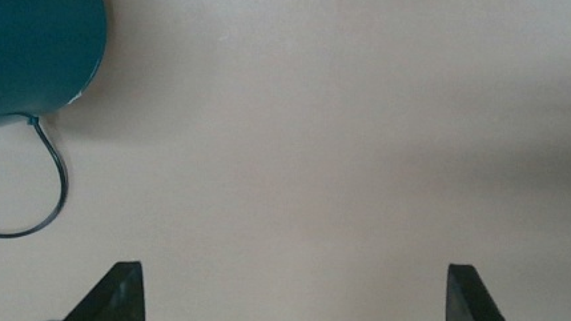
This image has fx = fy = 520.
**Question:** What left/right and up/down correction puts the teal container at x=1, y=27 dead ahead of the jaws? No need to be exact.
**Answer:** Left by 0.26 m, then up by 0.10 m.

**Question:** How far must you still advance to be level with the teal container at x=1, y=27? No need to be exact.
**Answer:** About 0.28 m.

